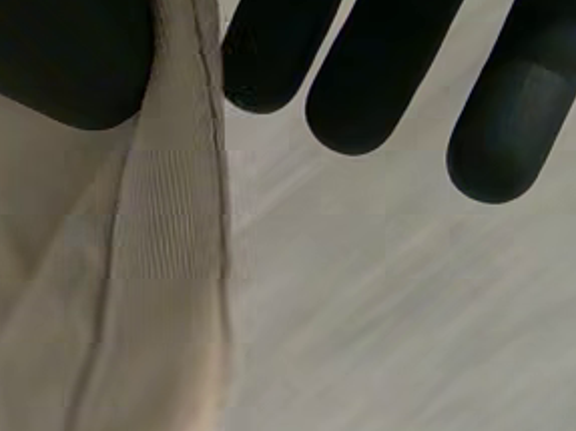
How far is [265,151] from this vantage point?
68.0 centimetres

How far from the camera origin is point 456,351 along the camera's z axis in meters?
0.620

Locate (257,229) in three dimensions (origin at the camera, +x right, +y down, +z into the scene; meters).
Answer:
(-0.026, 0.011, 0.676)

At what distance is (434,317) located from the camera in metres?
0.627

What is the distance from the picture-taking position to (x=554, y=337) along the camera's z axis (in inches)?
23.64

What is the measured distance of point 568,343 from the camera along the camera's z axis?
597 millimetres

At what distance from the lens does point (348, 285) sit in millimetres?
649

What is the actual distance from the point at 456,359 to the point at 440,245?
0.290 ft

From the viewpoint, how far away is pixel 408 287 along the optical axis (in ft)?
2.083

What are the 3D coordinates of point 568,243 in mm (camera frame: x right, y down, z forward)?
(209, 20, 603)

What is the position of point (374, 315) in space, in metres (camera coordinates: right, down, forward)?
(0.068, 0.079, 0.641)

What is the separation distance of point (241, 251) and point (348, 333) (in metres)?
0.114

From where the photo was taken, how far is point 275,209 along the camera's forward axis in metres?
0.672

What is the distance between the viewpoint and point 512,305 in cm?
61.1
